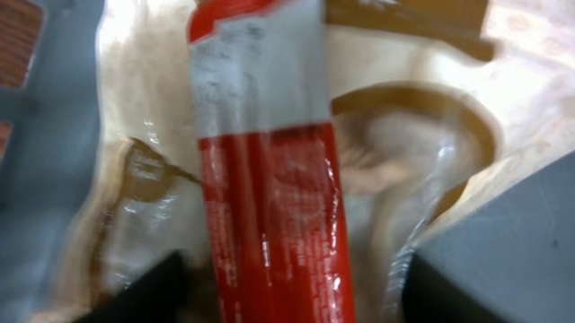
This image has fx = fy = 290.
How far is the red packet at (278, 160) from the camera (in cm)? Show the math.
Physical span ≈ 3.2 cm
Edges: (202, 169), (336, 155)
Span in the image = √((336 - 202)² + (169 - 155)²) = 135 px
Distance from the camera = focal length × physical span / span in the image = 290 × 3.2 / 135 = 6.9 cm
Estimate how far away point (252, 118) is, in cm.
6.7
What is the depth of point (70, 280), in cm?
9.1
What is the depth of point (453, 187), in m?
0.089
